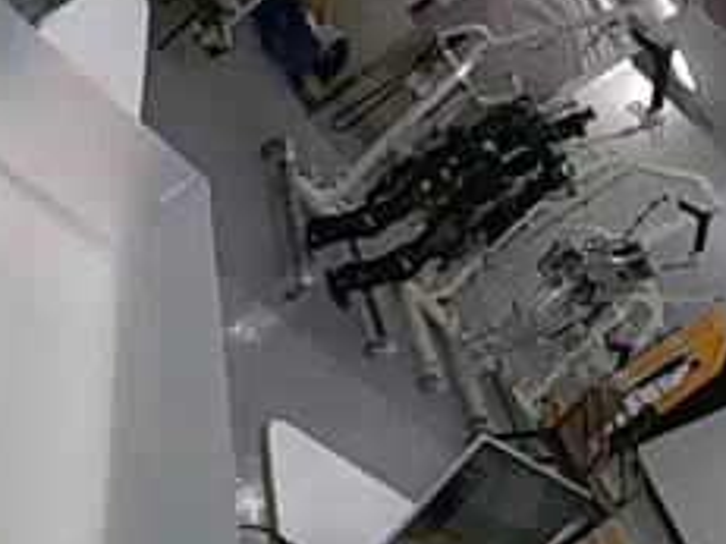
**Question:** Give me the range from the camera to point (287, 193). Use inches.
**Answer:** It's roughly 136.2 inches from the lens.

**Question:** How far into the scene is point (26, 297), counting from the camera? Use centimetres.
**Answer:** 37.3 centimetres.

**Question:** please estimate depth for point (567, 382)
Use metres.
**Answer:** About 5.127 metres.

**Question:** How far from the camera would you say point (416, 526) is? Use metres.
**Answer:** The camera is 0.668 metres from point (416, 526).

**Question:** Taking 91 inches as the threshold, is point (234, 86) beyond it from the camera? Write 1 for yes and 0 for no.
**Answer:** 1

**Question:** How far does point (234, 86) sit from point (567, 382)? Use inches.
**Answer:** Around 123.7 inches.

